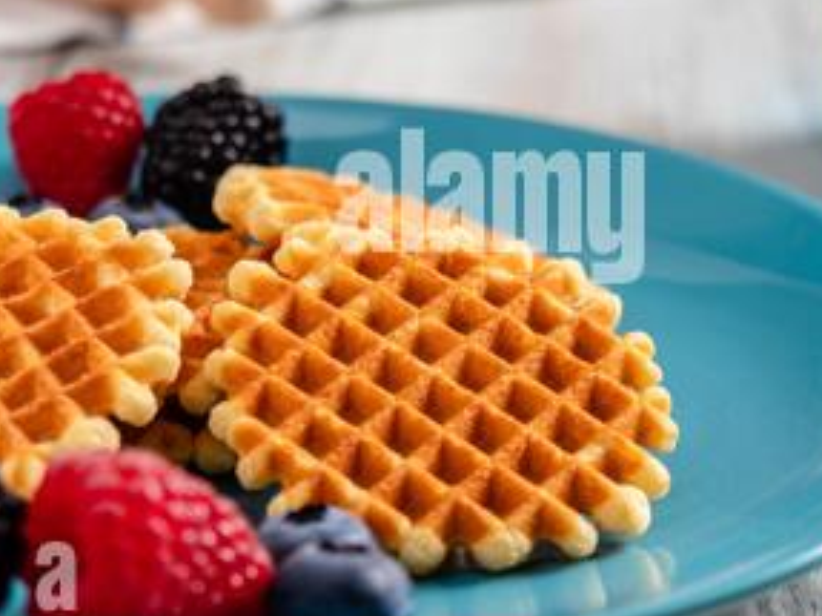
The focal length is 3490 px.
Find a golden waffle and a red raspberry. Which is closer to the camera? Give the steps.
Golden waffle: pixel (442, 396), depth ≈ 38.9 cm
Red raspberry: pixel (141, 554), depth ≈ 33.6 cm
Comparison: 33.6 < 38.9
Closer: red raspberry
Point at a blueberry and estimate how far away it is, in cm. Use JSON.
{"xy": [339, 594], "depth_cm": 34.1}
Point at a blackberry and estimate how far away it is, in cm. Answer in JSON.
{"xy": [207, 144], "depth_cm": 43.7}
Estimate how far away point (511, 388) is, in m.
0.391
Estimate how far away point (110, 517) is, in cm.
33.7
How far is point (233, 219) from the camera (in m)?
0.422
